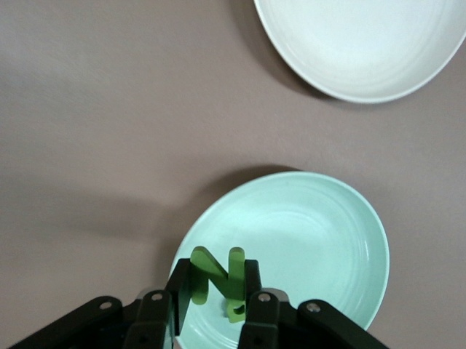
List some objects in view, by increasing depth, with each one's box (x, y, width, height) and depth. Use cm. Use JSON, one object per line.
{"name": "white plate", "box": [255, 0, 211, 103], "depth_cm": 23.8}
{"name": "mint green plate", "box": [172, 172, 217, 177], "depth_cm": 25.8}

